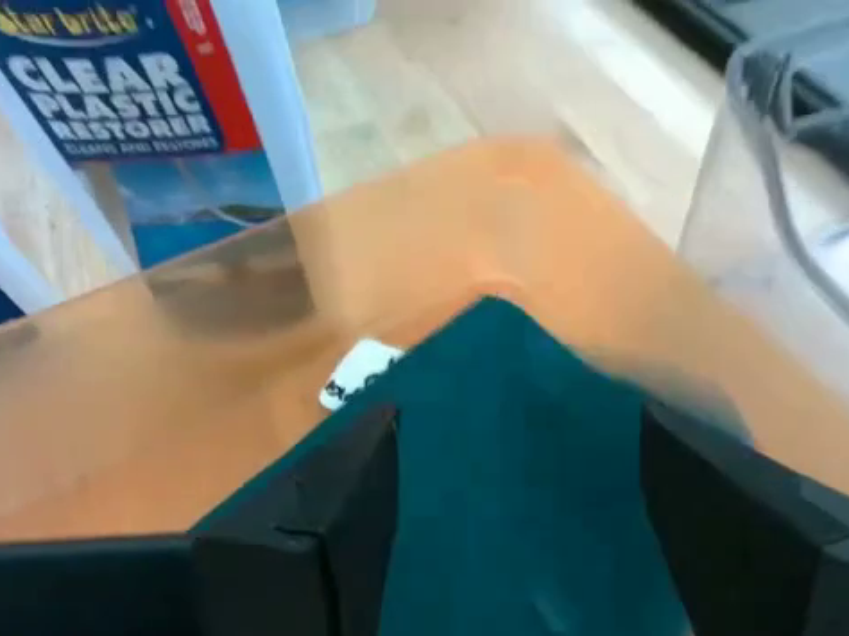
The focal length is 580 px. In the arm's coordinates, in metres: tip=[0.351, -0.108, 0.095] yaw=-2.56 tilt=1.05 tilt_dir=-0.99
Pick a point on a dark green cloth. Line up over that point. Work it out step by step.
Dark green cloth: pixel (513, 450)
Going straight down, the gripper lands at: (502, 572)
Error right in the image ≈ 0.005 m
Error up in the image ≈ 0.040 m
Image right, in the arm's axes = (cos(yaw), sin(yaw)) = (cos(-2.56), sin(-2.56)) = (-0.836, -0.549)
Image up, in the arm's axes = (-sin(yaw), cos(yaw)) = (0.549, -0.836)
Move = error right * image right + error up * image up = 0.005 * (-0.836, -0.549) + 0.040 * (0.549, -0.836) = (0.018, -0.036) m
New position = tip + move = (0.351, -0.108) + (0.018, -0.036) = (0.369, -0.144) m
Length of the move = sqrt(0.018^2 + (-0.036)^2) = 0.040 m
Lined up to begin with (within 0.02 m)? 0.040 >= 0.02, so no
